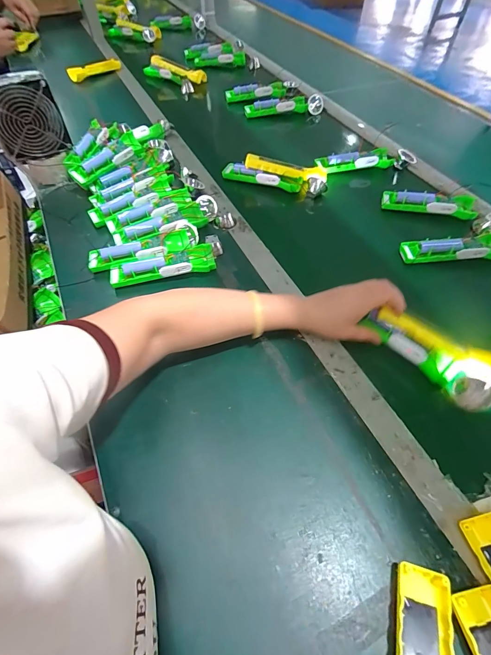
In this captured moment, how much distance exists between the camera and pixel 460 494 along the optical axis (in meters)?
0.355

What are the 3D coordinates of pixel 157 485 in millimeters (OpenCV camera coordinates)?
(-98, 175, 361)

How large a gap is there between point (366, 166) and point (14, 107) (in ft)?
2.297

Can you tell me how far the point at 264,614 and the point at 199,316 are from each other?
303 mm

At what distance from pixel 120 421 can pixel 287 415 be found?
20.2 centimetres

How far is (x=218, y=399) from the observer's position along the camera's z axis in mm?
416

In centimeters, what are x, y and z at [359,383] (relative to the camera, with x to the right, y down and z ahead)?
(14.8, 7.4, 43.4)

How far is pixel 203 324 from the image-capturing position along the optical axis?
40.6 centimetres

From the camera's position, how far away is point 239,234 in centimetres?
61.6

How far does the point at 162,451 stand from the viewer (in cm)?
38.2

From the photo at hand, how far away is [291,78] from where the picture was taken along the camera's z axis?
1.034m

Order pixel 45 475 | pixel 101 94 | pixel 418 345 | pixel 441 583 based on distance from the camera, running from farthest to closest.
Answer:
pixel 101 94, pixel 418 345, pixel 441 583, pixel 45 475

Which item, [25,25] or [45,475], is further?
[25,25]

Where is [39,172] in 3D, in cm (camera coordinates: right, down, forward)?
(-42.7, -31.8, 69.1)

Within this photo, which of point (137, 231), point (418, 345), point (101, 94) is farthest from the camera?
point (101, 94)

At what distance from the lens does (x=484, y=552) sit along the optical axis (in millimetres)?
322

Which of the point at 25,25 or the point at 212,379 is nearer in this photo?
the point at 212,379

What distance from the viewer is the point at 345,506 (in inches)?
13.61

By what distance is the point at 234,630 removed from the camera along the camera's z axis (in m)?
0.292

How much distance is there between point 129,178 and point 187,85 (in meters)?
0.583

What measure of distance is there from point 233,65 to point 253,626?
1.513m

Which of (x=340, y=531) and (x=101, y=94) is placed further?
(x=101, y=94)

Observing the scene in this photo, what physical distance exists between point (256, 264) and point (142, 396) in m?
0.289
